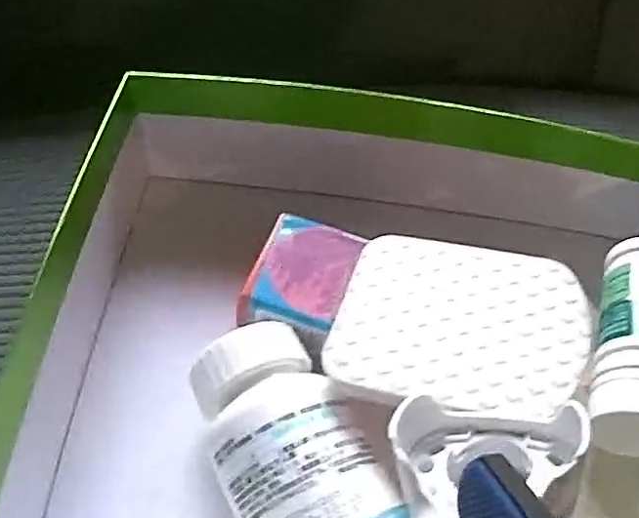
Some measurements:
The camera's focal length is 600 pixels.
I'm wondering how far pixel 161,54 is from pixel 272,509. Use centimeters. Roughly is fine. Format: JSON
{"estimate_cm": 31}
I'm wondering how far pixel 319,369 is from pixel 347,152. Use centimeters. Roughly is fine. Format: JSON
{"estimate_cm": 12}
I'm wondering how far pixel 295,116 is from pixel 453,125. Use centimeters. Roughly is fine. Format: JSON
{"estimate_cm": 7}
